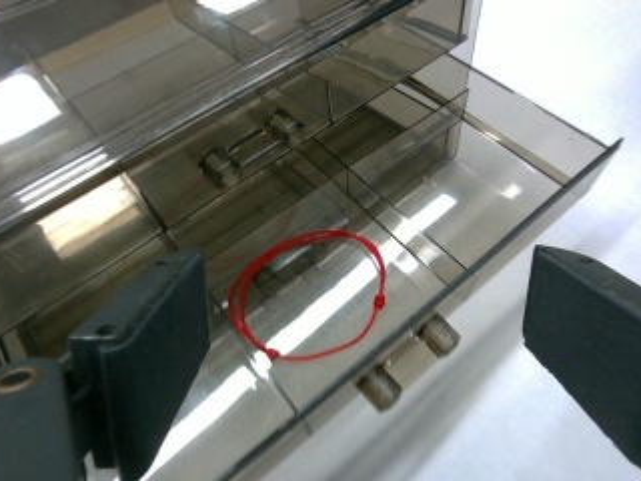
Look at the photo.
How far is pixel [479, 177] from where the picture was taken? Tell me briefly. About 23.8 cm.
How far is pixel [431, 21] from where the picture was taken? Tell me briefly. About 16.5 cm.
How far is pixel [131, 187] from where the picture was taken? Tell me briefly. About 12.4 cm.
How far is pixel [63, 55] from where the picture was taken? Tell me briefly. About 18.8 cm.
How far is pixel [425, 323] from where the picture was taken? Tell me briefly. About 13.5 cm.
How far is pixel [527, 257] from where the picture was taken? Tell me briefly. About 20.5 cm.
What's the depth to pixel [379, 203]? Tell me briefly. Close to 22.5 cm.
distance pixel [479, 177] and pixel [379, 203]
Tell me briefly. My estimate is 6.1 cm.
